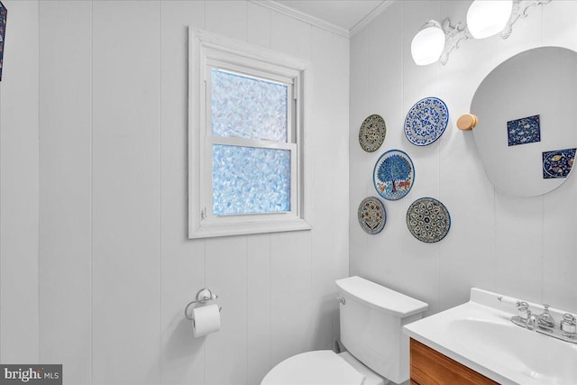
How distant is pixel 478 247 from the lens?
116cm

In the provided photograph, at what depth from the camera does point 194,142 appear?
1.34m

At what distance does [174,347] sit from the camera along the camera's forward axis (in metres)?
1.31

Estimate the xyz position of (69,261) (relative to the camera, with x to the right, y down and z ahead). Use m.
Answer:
(-0.92, 0.29, 1.12)

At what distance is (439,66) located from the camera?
1.29 metres

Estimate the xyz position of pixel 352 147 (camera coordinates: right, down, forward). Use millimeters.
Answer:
(435, -304, 1808)

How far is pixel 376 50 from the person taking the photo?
164 centimetres

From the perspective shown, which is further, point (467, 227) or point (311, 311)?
point (311, 311)

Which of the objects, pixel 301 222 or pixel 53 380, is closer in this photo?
pixel 53 380

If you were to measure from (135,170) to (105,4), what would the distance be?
73cm

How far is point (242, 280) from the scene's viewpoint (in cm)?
147

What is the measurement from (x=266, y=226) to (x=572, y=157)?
130 cm

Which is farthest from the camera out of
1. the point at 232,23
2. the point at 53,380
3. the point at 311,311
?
the point at 311,311

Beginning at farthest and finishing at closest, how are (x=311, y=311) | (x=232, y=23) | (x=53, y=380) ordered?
(x=311, y=311)
(x=232, y=23)
(x=53, y=380)

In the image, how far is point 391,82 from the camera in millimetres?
1532

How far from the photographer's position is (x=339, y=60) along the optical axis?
1.80 meters

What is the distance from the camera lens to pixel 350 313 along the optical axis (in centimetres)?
147

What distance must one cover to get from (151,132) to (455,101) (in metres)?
1.42

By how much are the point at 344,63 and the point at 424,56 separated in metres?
0.72

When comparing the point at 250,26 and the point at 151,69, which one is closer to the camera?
the point at 151,69

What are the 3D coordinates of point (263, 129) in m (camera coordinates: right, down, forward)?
(-0.15, -0.38, 1.59)

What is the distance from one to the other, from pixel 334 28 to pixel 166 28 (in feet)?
3.46

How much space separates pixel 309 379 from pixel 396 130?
135 centimetres
